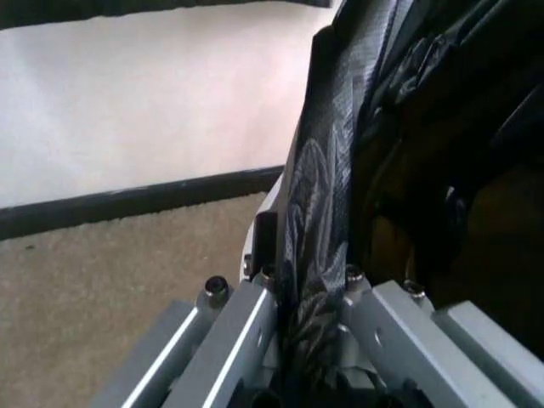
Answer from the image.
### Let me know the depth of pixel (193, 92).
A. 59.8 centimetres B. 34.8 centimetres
B. 34.8 centimetres

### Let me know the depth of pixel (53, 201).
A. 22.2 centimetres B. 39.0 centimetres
B. 39.0 centimetres

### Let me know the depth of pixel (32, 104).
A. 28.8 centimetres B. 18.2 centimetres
A. 28.8 centimetres

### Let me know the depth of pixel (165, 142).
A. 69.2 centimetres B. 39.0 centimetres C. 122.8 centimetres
B. 39.0 centimetres

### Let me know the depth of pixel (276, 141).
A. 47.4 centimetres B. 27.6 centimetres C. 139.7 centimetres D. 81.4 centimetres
A. 47.4 centimetres

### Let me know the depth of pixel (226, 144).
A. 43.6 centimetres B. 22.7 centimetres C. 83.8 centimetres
A. 43.6 centimetres

